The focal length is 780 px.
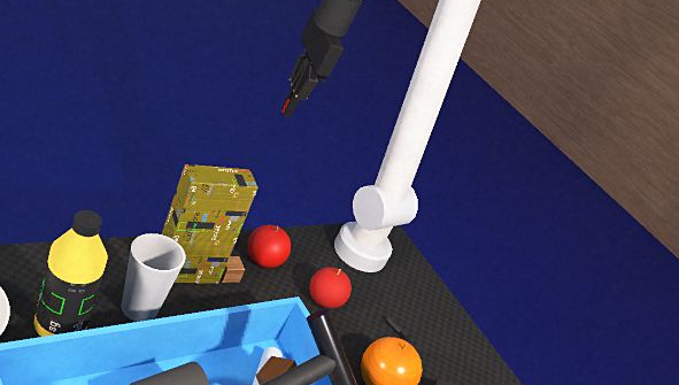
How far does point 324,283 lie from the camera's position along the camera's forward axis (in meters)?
1.117

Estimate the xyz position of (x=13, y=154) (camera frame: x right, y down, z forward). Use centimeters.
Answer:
(-95.3, -11.1, 224.7)

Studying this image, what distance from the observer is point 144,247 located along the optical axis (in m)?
0.978

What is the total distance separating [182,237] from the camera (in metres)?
1.016

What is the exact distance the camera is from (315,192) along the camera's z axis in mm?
2699

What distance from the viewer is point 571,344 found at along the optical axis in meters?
2.578

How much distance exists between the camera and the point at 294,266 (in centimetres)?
119.7

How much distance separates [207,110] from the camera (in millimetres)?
2847

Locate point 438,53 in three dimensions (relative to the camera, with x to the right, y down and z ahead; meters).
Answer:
(0.137, -0.193, 1.090)

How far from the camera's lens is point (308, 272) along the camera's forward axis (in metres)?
1.197

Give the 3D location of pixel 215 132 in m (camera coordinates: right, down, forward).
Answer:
(-0.440, -0.212, 2.753)

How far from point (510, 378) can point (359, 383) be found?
0.880 ft

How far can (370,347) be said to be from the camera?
1.040m

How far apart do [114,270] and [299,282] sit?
278mm
